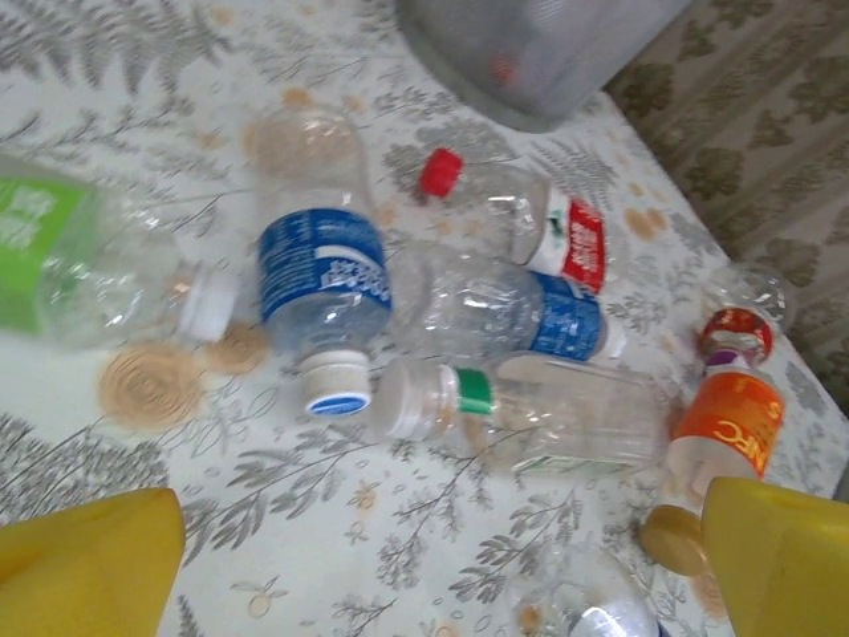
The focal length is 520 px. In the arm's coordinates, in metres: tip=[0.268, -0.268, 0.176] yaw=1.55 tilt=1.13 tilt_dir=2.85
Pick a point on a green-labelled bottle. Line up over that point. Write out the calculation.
Green-labelled bottle: pixel (53, 259)
Where the gripper would land: (247, 601)
Error right in the image ≈ -0.099 m
Error up in the image ≈ 0.095 m
Image right, in the arm's axes = (cos(yaw), sin(yaw)) = (cos(1.55), sin(1.55)) = (0.021, 1.000)
Image up, in the arm's axes = (-sin(yaw), cos(yaw)) = (-1.000, 0.021)
Move = error right × image right + error up × image up = -0.099 × (0.021, 1.000) + 0.095 × (-1.000, 0.021) = (-0.097, -0.097) m
Target = tip + move = (0.268, -0.268) + (-0.097, -0.097) = (0.171, -0.365) m
Length of the move = √((-0.097)² + (-0.097)²) = 0.137 m
Lined up to begin with (within 0.02 m)? 0.137 ≥ 0.02, so no
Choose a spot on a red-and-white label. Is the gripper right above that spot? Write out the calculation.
Red-and-white label: pixel (583, 244)
Where the gripper would land: (247, 601)
Error right in the image ≈ 0.191 m
Error up in the image ≈ 0.242 m
Image right, in the arm's axes = (cos(yaw), sin(yaw)) = (cos(1.55), sin(1.55)) = (0.021, 1.000)
Image up, in the arm's axes = (-sin(yaw), cos(yaw)) = (-1.000, 0.021)
Move = error right × image right + error up × image up = 0.191 × (0.021, 1.000) + 0.242 × (-1.000, 0.021) = (-0.238, 0.196) m
Target = tip + move = (0.268, -0.268) + (-0.238, 0.196) = (0.030, -0.072) m
Length of the move = √((-0.238)² + 0.196²) = 0.308 m
Lined up (within 0.02 m)? 0.308 ≥ 0.02, so no
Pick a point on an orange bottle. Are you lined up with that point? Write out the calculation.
Orange bottle: pixel (723, 438)
Where the gripper would land: (247, 601)
Error right in the image ≈ 0.273 m
Error up in the image ≈ 0.102 m
Image right, in the arm's axes = (cos(yaw), sin(yaw)) = (cos(1.55), sin(1.55)) = (0.021, 1.000)
Image up, in the arm's axes = (-sin(yaw), cos(yaw)) = (-1.000, 0.021)
Move = error right × image right + error up × image up = 0.273 × (0.021, 1.000) + 0.102 × (-1.000, 0.021) = (-0.096, 0.275) m
Target = tip + move = (0.268, -0.268) + (-0.096, 0.275) = (0.172, 0.007) m
Length of the move = √((-0.096)² + 0.275²) = 0.291 m
Lined up (within 0.02 m)? 0.291 ≥ 0.02, so no
